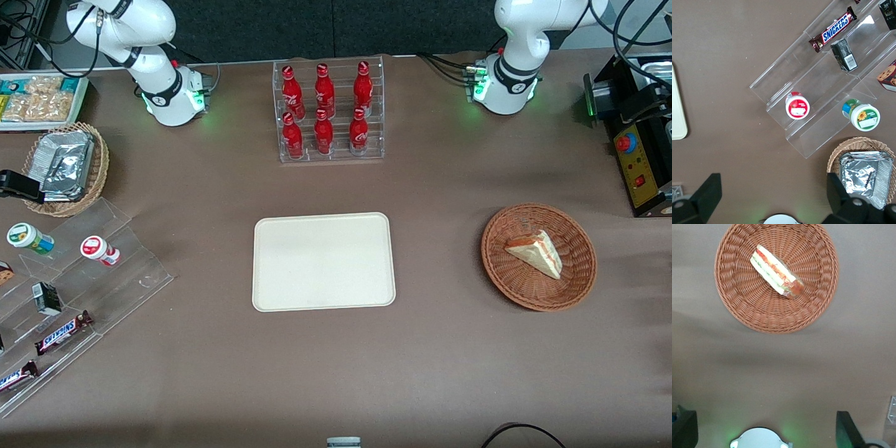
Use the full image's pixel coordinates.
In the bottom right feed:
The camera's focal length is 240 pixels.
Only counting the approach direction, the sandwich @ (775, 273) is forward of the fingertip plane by 15 inches.
